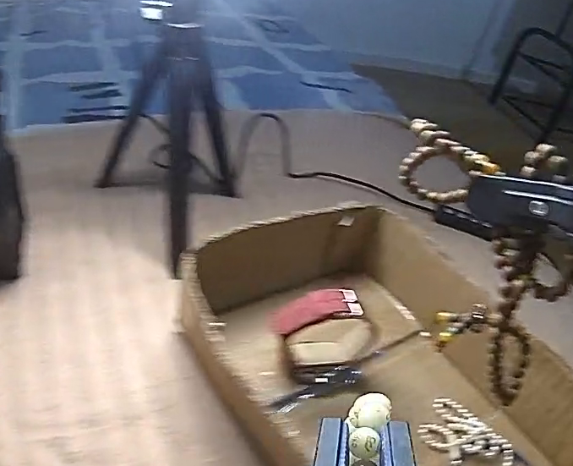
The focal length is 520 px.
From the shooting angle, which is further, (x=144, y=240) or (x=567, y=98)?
(x=567, y=98)

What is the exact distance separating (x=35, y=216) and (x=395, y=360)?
0.306 metres

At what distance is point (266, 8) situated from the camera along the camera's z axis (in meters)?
1.112

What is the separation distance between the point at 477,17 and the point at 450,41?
0.165 m

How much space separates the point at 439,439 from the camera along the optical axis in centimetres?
29.5

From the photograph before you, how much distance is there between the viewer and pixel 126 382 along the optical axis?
0.294 m

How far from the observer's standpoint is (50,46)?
0.719 metres

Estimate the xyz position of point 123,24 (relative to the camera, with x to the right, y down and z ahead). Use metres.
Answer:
(-0.298, -0.377, 0.852)

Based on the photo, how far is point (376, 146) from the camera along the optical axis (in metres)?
0.609

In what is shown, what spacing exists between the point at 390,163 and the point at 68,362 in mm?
416

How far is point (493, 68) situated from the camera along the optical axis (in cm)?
214.3

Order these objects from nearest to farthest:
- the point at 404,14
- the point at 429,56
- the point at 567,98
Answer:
the point at 567,98 < the point at 404,14 < the point at 429,56

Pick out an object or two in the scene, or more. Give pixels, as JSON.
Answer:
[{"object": "white bead strand", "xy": [464, 439]}]

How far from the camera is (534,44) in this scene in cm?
189.8

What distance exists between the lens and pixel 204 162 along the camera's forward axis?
0.507 metres

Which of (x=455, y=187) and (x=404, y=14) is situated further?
(x=404, y=14)

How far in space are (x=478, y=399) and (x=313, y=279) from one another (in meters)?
0.150

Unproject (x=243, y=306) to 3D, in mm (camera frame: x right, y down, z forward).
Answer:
(-29, 50, 353)
